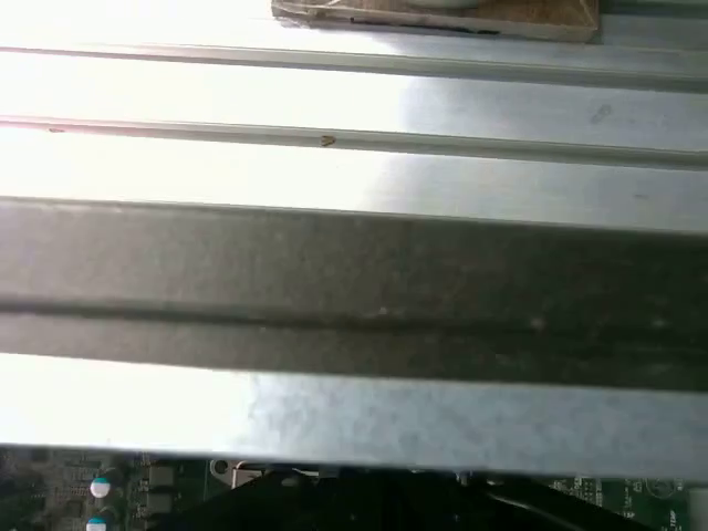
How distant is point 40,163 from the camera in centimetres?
21.1

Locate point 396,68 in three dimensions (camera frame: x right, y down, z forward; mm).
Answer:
(22, -100, 216)

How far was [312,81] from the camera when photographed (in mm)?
215

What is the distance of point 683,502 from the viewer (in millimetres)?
176

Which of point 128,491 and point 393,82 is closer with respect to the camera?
point 128,491

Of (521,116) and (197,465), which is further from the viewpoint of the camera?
(521,116)

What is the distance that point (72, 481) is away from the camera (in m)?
0.175

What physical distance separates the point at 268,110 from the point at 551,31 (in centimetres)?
14.3

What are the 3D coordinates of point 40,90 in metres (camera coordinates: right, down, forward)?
(-0.155, -0.090, 0.216)

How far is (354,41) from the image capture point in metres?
0.216

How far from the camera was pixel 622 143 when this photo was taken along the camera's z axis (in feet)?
0.691

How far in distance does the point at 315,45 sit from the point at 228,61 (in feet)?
0.145

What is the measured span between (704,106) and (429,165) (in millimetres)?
137

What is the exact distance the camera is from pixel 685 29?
0.720ft

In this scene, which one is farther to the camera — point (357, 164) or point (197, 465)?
point (357, 164)

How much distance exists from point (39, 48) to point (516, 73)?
23.9cm

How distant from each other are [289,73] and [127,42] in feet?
0.275

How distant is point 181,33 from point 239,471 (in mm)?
208

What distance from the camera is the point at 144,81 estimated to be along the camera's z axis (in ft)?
0.708

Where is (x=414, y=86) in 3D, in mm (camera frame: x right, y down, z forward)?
(31, -90, 215)

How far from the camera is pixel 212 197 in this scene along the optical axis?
0.209 metres
